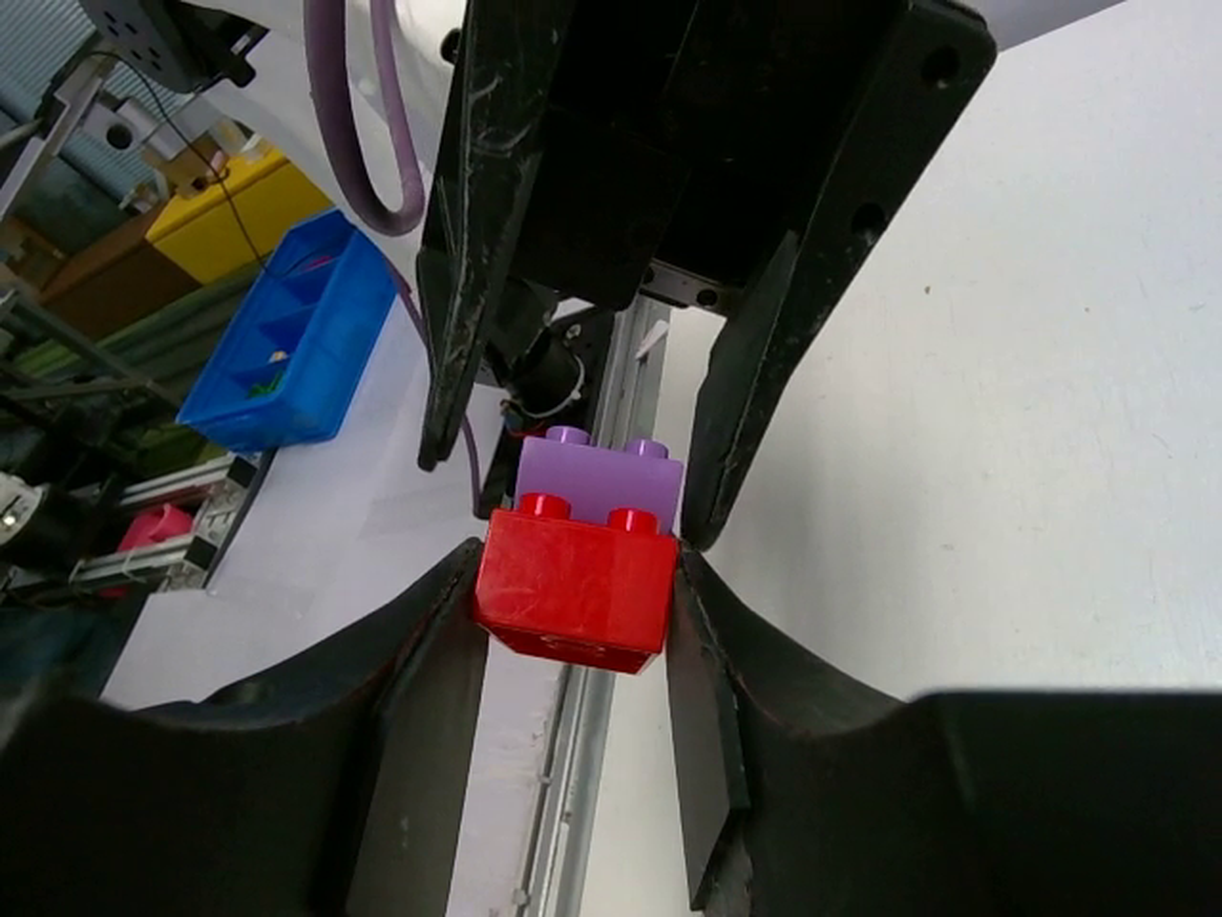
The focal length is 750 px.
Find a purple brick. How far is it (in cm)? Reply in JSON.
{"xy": [600, 478], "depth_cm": 14.5}
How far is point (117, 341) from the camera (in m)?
4.253
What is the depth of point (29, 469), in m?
2.092
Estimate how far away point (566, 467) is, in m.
0.146
